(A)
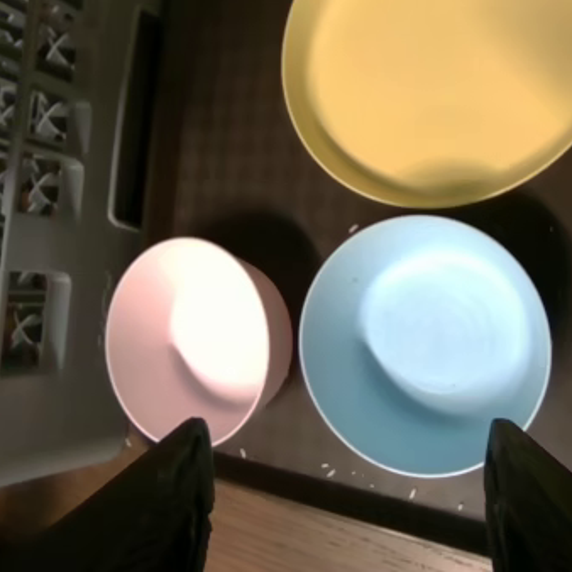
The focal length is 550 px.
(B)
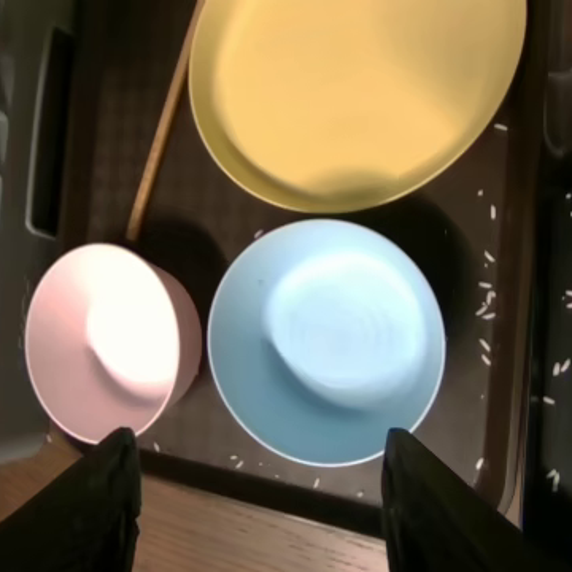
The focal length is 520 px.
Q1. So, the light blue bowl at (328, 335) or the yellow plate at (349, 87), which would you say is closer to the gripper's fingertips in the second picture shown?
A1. light blue bowl

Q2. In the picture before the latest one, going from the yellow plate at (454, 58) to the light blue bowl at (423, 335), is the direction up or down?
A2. down

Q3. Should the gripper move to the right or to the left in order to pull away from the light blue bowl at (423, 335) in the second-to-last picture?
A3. left

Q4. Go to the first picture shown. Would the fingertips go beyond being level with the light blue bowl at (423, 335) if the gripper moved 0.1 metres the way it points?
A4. no

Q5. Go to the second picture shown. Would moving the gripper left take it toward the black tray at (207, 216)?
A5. yes

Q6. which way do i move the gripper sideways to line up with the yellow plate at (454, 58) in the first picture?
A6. right

